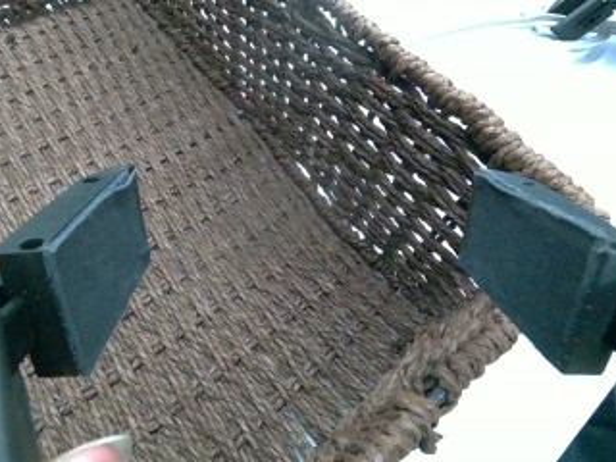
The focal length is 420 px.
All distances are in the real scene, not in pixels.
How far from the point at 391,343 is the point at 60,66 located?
28.9 centimetres

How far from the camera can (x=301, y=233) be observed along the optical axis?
0.248 m

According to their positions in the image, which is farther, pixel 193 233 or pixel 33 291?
pixel 193 233

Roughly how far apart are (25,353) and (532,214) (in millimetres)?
95

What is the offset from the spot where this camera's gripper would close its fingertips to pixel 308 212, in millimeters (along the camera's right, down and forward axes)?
(2, -7, 148)

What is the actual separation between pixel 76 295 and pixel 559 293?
0.087 metres

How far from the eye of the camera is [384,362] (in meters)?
0.217

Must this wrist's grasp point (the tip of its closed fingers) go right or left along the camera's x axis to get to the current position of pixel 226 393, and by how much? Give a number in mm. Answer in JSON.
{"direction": "left", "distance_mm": 37}

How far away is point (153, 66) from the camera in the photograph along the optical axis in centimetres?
29.8

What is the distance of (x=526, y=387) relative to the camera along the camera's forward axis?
226 millimetres

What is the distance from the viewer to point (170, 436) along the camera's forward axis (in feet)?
0.601

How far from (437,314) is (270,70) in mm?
163

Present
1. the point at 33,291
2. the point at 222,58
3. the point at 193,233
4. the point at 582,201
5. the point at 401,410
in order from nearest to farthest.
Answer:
the point at 33,291, the point at 401,410, the point at 582,201, the point at 193,233, the point at 222,58

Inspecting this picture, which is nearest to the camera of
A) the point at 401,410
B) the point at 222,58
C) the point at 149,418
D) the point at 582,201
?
the point at 401,410

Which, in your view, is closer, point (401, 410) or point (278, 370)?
point (401, 410)

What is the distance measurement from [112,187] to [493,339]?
97 mm

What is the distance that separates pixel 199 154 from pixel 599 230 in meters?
0.231

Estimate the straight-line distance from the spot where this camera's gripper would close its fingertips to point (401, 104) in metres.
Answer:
0.089

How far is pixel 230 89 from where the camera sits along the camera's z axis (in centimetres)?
28.7

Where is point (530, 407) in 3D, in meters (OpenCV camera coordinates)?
(0.113, 0.090, 0.220)

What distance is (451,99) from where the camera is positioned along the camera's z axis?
0.153 meters

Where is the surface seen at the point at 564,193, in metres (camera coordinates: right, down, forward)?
(0.076, -0.011, 0.128)

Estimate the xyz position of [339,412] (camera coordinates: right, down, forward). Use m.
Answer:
(0.015, 0.087, 0.201)

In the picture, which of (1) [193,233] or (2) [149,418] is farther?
(1) [193,233]

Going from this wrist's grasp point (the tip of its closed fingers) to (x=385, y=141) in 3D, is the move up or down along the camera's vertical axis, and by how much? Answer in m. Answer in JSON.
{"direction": "up", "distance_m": 0.036}

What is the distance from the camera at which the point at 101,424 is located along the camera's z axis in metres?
0.181

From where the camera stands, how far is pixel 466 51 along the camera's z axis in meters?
0.373
